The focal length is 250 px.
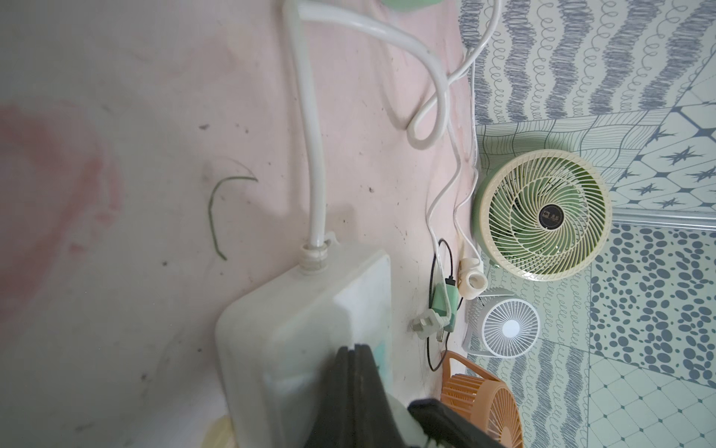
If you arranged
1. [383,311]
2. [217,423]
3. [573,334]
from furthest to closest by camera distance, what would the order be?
[573,334], [383,311], [217,423]

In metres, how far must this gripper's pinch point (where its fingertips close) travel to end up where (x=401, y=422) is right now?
0.030

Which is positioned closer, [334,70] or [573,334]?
[334,70]

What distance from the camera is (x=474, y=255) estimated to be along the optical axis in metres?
0.497

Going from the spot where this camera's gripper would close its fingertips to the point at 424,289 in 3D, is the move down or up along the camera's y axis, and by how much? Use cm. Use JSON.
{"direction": "down", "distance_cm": 2.6}

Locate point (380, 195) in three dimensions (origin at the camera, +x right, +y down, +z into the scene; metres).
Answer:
(0.019, -0.016, 0.177)

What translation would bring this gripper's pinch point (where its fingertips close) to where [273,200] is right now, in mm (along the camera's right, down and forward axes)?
(-32, -57, 5)

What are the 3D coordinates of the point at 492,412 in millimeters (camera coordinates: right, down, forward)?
(173, 227, 313)

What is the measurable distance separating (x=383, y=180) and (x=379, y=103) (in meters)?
0.047

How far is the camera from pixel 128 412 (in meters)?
0.068

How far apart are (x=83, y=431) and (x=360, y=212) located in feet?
0.422

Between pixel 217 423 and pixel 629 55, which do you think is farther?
pixel 629 55

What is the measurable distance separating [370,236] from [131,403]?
0.423 feet

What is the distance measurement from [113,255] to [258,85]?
65 mm

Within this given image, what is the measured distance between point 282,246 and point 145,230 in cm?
4.7

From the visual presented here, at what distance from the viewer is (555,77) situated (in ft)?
1.255

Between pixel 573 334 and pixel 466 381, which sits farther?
pixel 573 334

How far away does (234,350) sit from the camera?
0.076 meters

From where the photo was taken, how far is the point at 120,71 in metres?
0.060

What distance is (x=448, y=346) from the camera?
42.5 cm

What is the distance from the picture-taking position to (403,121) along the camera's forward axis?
0.649ft

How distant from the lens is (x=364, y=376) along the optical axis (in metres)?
0.077

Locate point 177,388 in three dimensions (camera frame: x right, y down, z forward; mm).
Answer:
(-55, 49, 78)

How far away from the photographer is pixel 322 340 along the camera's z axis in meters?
0.084

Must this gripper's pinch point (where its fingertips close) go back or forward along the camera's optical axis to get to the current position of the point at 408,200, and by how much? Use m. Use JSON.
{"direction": "forward", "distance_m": 0.128}

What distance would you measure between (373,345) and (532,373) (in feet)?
2.619

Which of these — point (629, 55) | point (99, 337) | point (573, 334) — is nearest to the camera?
point (99, 337)
